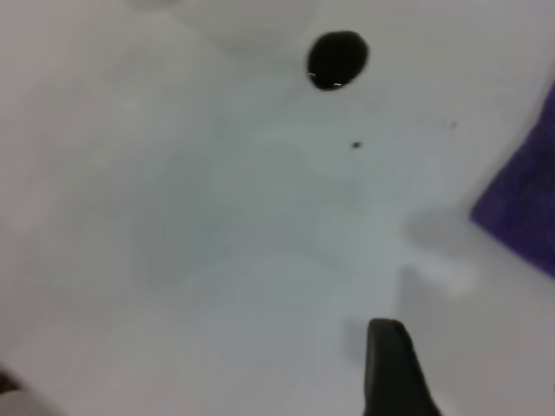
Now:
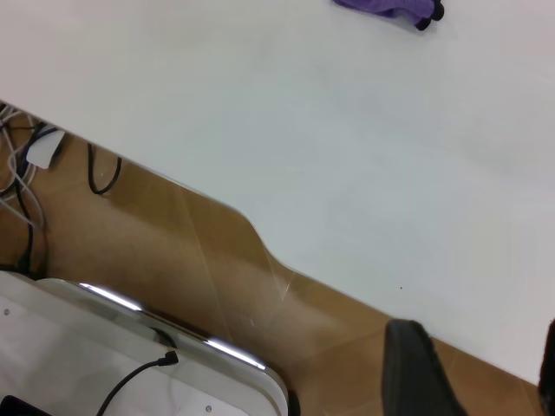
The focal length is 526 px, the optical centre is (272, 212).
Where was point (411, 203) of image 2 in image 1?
out of view
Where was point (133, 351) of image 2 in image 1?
out of view
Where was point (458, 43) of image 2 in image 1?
out of view
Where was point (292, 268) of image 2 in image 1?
out of view
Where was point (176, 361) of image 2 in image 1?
out of view
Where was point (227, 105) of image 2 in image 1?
[233, 384]
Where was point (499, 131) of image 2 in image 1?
out of view
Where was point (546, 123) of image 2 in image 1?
out of view
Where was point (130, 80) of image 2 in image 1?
[110, 326]
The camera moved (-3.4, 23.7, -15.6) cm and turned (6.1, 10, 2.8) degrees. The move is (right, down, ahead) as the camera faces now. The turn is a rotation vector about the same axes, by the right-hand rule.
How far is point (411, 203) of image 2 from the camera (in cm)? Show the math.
In image 1: out of view, so can't triangulate
Depth by eye ≈ 44.2 cm
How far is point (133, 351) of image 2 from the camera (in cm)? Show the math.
In image 1: out of view, so can't triangulate
Depth by eye ≈ 73.1 cm
